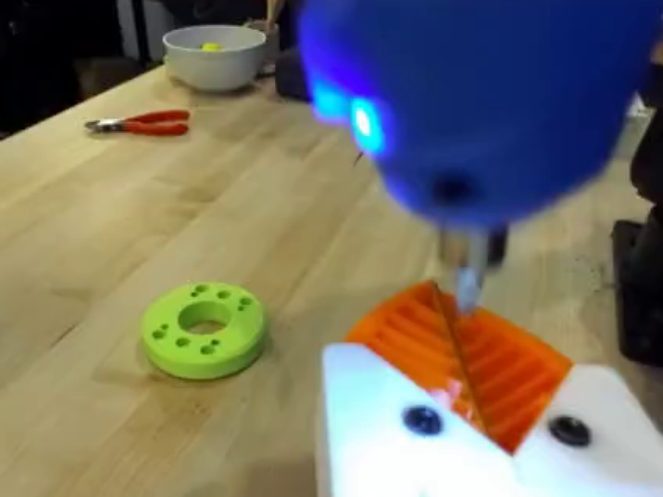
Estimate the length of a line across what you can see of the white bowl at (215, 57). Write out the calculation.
True size ≈ 14.4 cm
Edge pixels: (164, 59), (265, 59)
Size in the image = 265 - 164 = 101 px
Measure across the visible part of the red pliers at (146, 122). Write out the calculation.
True size ≈ 13.0 cm
Edge pixels: (86, 122), (188, 122)
Size in the image = 188 - 86 = 102 px
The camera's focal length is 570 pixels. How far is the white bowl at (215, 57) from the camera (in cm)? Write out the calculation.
Depth = focal length × true size / size in the image = 570 × 14.4 / 101 = 81.3 cm
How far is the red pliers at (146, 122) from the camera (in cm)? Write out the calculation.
Depth = focal length × true size / size in the image = 570 × 13.0 / 102 = 72.6 cm
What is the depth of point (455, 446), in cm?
10.6
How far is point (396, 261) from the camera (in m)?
0.504
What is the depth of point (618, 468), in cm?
10.3
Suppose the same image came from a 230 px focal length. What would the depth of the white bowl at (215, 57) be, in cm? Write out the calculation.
Depth = focal length × true size / size in the image = 230 × 14.4 / 101 = 32.8 cm
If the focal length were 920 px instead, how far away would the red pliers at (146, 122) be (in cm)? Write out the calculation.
Depth = focal length × true size / size in the image = 920 × 13.0 / 102 = 117.3 cm
